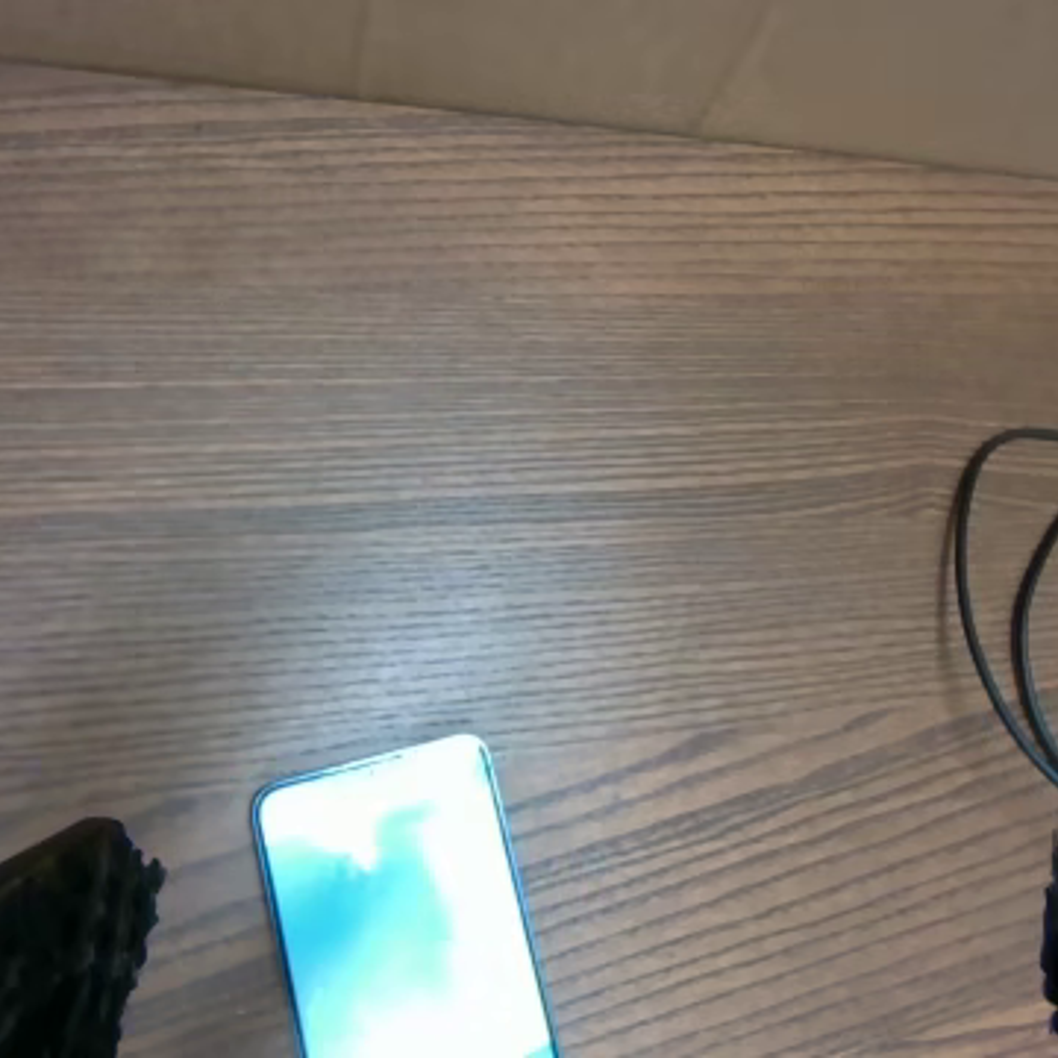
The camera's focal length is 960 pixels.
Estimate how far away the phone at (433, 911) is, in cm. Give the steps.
True size ≈ 7.5 cm
Edge pixels: (279, 947), (520, 892)
Size in the image = √((520 − 279)² + (947 − 892)²) = 247 px
Depth = focal length × true size / size in the image = 960 × 7.5 / 247 = 29.1 cm
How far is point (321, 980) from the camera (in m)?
0.287
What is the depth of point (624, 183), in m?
0.404
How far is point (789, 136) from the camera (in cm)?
43.5
